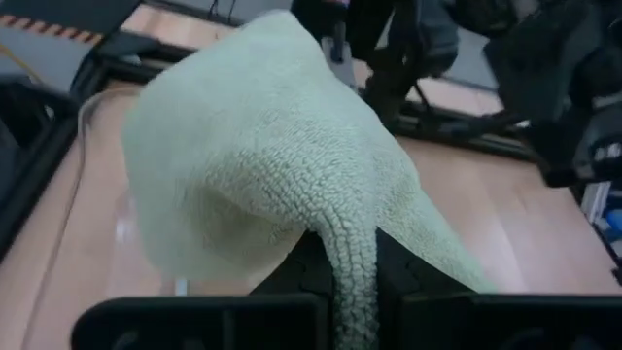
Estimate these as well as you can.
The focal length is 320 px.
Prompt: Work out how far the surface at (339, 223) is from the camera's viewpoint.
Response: Approximately 8 centimeters.

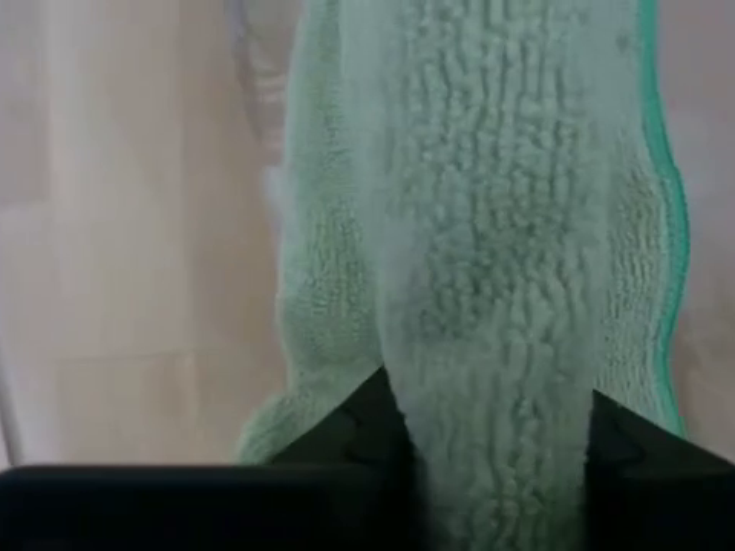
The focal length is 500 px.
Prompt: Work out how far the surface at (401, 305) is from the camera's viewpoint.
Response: Approximately 7 centimeters.

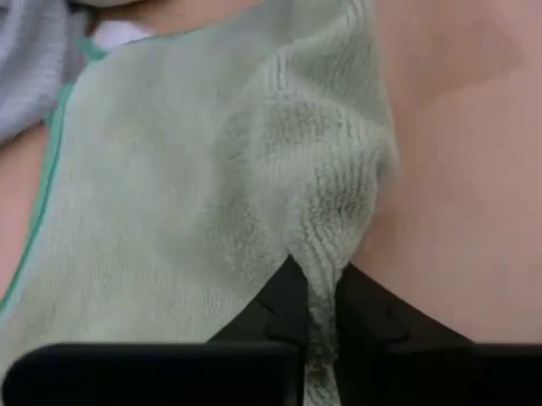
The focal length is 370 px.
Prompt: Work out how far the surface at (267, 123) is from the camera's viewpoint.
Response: Approximately 12 centimeters.

